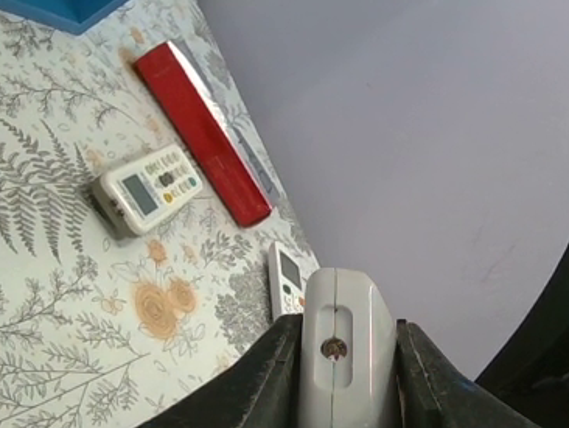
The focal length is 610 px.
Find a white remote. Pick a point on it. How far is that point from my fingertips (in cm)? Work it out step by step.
Where the fingertips would meet: pixel (350, 334), depth ≈ 14.9 cm
White remote: pixel (145, 192), depth ≈ 44.6 cm
Ahead = object depth − fingertip depth = 44.6 − 14.9 = 29.7 cm
Right of the fingertips ≈ -15.3 cm
Down from the fingertips ≈ -6.8 cm
Straight-line distance = √(ahead² + right² + down²) = √(29.7² + (-15.3)² + (-6.8)²) = 34.1 cm
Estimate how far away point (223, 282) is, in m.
0.539
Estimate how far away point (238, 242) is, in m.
0.606
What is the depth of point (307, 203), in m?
0.841
